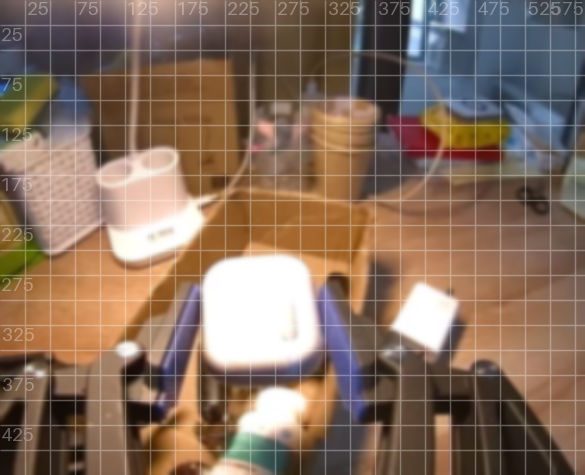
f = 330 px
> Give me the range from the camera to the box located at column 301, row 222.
29.3 cm
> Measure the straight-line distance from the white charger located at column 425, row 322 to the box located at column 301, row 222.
13.9 cm
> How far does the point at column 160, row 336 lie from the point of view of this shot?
8.4 cm
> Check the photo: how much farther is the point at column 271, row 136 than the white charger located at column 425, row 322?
7.5 cm
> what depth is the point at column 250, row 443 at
14.9 cm
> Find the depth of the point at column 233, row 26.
33.9 cm
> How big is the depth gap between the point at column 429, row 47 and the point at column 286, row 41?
146.6 cm
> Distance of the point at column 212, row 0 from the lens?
30.5 cm
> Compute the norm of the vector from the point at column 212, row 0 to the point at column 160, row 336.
38.6 cm
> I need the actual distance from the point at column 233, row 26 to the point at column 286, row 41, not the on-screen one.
7.7 cm
